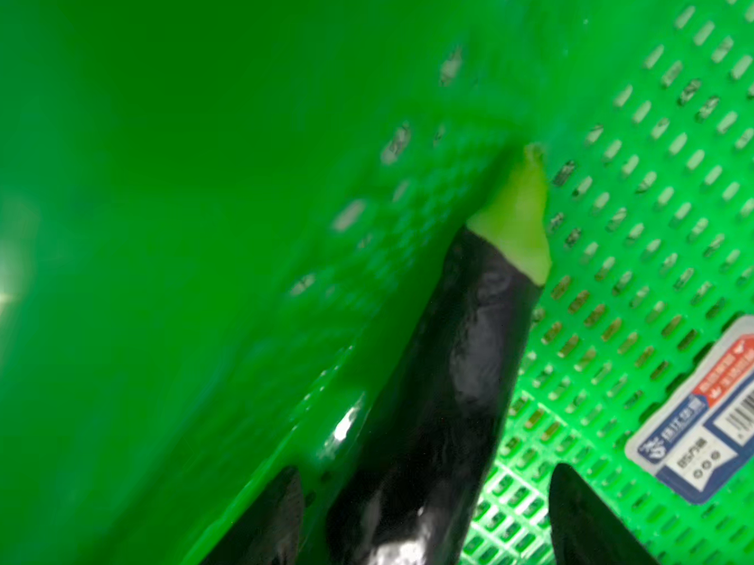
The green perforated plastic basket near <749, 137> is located 12cm from the end effector's fingertips.
